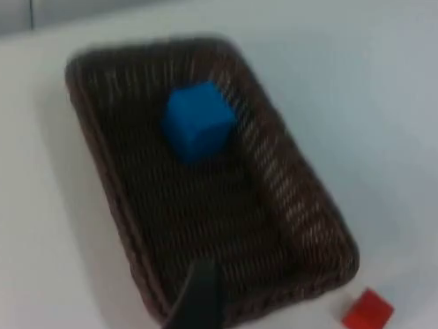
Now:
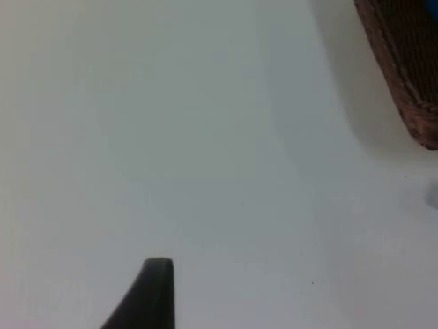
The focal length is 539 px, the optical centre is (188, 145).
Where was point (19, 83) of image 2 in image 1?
out of view
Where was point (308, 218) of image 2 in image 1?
out of view
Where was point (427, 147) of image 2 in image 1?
hidden
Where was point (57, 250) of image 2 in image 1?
out of view
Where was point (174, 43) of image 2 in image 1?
out of view
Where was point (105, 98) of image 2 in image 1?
out of view
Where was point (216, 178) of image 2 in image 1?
out of view
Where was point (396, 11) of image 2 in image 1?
[133, 135]
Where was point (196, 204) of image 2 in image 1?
out of view
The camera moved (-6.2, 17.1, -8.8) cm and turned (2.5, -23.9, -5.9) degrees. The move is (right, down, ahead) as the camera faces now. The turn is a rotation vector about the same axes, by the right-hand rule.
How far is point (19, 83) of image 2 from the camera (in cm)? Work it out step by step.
In image 1: out of view, so can't triangulate
Estimated depth ~ 59.6 cm
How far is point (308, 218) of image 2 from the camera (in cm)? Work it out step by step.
In image 1: out of view, so can't triangulate
Estimated depth ~ 46.2 cm
